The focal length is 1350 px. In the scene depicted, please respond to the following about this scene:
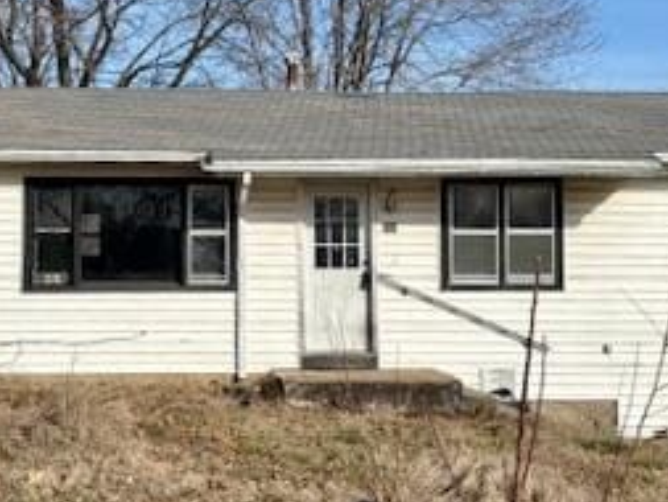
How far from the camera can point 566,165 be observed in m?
15.1

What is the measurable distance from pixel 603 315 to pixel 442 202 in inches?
89.6

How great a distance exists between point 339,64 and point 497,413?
1556 centimetres

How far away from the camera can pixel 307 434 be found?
38.5ft

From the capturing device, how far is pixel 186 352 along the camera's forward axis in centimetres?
1536

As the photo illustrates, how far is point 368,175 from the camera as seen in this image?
1535 centimetres

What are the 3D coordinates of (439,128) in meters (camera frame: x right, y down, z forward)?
(1.30, -1.53, 16.98)

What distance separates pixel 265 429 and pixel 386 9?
17546 millimetres

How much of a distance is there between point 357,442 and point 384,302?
443 centimetres

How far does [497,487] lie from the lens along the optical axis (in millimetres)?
7776

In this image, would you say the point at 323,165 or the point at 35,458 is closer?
the point at 35,458

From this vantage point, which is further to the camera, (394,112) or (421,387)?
(394,112)

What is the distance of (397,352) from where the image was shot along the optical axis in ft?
51.1

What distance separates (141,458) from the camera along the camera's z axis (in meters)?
9.82

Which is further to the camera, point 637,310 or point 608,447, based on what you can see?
point 637,310

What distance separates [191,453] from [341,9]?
62.4ft

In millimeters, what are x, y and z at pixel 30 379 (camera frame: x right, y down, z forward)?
(-3384, 1431, 14944)

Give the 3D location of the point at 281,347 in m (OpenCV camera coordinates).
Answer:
(-0.61, 1.09, 15.47)

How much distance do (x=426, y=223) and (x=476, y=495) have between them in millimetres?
8749

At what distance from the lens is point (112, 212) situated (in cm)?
1542

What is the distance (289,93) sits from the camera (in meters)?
19.8

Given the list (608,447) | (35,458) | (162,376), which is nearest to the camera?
(35,458)

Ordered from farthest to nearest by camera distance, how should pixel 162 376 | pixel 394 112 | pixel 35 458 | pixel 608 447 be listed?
pixel 394 112 → pixel 162 376 → pixel 608 447 → pixel 35 458
